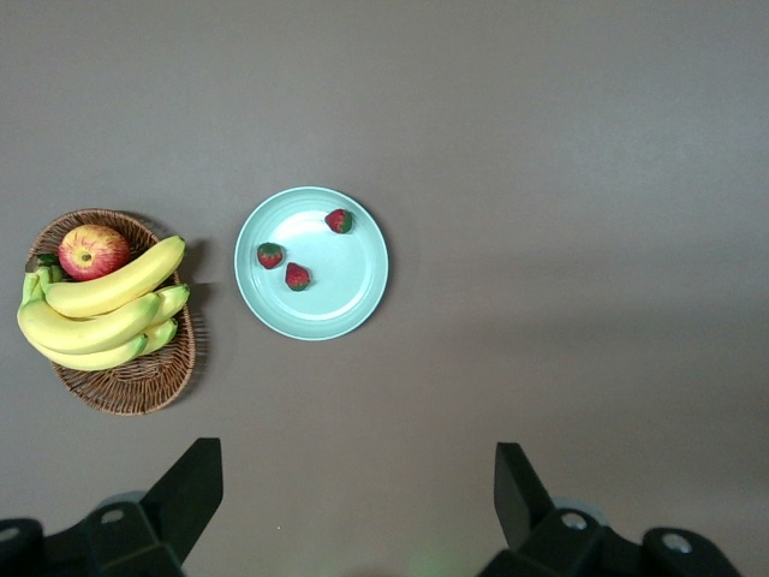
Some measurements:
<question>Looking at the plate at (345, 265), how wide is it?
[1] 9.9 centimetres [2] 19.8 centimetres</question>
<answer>2</answer>
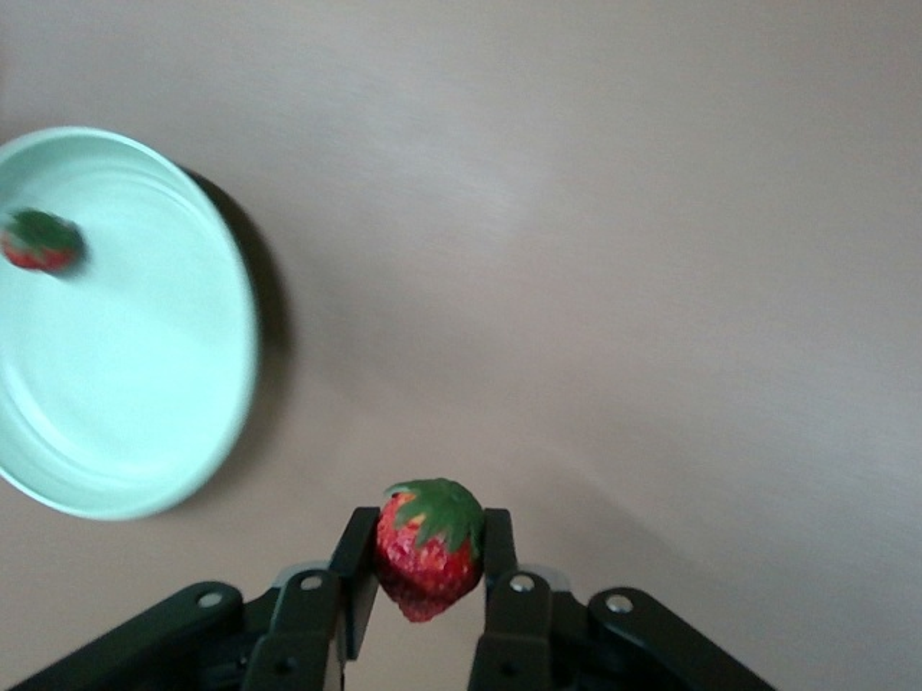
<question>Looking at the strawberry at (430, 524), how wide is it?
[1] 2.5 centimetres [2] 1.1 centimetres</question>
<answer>1</answer>
